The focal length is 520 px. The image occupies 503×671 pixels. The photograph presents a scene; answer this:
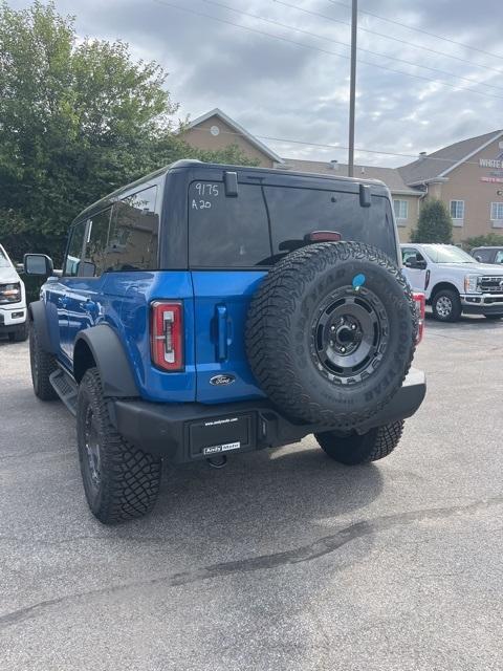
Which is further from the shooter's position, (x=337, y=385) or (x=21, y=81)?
(x=21, y=81)

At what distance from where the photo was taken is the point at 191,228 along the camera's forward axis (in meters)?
2.75

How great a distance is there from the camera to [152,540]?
2.90 metres

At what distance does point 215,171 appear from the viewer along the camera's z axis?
2826 mm

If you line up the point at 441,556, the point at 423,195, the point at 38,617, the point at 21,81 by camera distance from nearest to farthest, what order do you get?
1. the point at 38,617
2. the point at 441,556
3. the point at 21,81
4. the point at 423,195

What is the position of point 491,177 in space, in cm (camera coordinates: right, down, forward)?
(1678, -1101, 3638)

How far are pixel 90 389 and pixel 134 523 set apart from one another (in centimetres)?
83

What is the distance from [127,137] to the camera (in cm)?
1374

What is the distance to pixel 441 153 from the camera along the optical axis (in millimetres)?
38781

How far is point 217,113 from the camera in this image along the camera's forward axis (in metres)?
26.3

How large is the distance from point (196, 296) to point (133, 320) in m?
0.37

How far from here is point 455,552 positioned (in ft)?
9.07

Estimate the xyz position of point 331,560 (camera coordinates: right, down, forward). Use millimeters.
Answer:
(415, 1162, 2695)

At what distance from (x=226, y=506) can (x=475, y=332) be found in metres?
8.87

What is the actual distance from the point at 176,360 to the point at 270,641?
1292mm

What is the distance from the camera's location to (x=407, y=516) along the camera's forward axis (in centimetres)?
315

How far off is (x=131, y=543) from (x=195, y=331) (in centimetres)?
125

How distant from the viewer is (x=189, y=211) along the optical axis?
2.75 metres

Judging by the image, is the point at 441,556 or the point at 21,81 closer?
the point at 441,556

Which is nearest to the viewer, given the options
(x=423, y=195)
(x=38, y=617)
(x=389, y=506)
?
(x=38, y=617)

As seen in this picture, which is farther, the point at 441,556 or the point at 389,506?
the point at 389,506

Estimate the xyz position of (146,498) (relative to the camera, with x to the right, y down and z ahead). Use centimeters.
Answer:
(-59, 92, 293)

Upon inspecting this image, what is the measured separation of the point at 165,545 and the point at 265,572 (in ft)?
1.96
